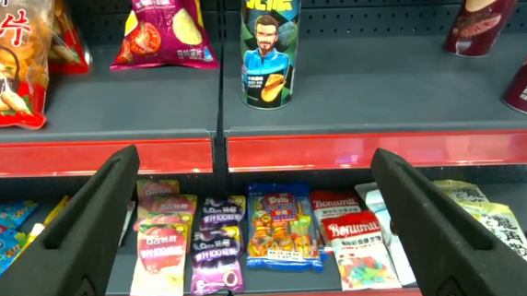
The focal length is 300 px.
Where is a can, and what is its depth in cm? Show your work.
Location: (270, 17)
Edges: (241, 53), (295, 55)
Apparent size = sqrt((295 - 241)^2 + (55 - 53)^2) = 54 px
Physical size: about 6.1 cm
Depth = focal length * physical size / apparent size = 300 * 6.1 / 54 = 33.9 cm
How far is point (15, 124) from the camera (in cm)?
35.8
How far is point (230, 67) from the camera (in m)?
0.47
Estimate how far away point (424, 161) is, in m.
0.35
